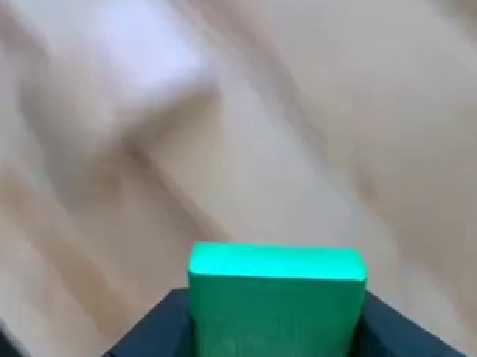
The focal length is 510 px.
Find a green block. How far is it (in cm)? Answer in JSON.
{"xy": [277, 294], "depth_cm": 8.5}
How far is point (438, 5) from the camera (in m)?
0.13
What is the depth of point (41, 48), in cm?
16.9
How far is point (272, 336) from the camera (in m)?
0.09
